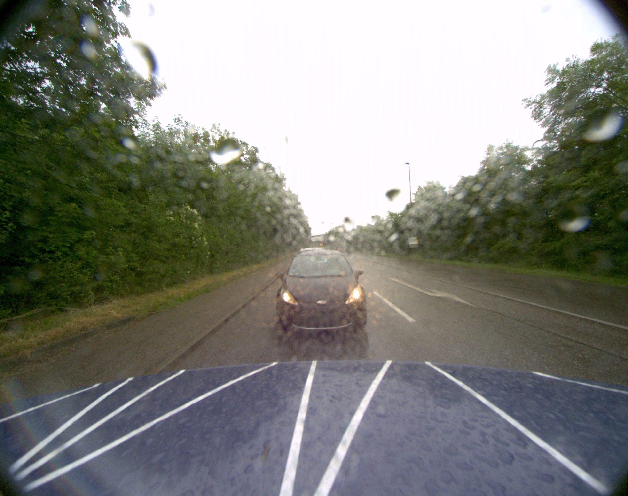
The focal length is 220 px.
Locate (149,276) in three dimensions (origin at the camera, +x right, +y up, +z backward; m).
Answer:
(-5.12, -0.79, -6.83)

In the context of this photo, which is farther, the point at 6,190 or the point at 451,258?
the point at 451,258

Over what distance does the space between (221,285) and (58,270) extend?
16.7 feet

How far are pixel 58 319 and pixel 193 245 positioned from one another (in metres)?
5.31

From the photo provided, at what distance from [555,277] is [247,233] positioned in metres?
18.7

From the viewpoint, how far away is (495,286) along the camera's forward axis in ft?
26.8

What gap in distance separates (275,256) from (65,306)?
2408cm

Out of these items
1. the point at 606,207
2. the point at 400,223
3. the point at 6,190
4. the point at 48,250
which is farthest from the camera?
the point at 400,223

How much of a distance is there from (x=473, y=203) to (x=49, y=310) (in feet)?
67.7

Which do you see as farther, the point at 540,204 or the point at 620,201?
the point at 540,204

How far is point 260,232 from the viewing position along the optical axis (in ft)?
79.7

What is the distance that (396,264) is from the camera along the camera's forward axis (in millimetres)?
17472

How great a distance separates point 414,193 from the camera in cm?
2586

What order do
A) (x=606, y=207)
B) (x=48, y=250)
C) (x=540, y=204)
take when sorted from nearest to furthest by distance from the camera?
(x=48, y=250)
(x=606, y=207)
(x=540, y=204)

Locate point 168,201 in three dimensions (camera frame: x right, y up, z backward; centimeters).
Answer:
(-616, 203, -922)

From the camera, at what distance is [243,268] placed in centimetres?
1623

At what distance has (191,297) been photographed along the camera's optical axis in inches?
292

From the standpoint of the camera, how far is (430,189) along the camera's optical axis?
63.5 ft

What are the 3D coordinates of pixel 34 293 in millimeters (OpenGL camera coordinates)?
(-5789, -884, -4542)

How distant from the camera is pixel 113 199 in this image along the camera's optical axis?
25.1 ft

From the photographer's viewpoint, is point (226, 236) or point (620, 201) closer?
point (620, 201)

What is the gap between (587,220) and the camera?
27.3 ft

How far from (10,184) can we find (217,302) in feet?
15.6
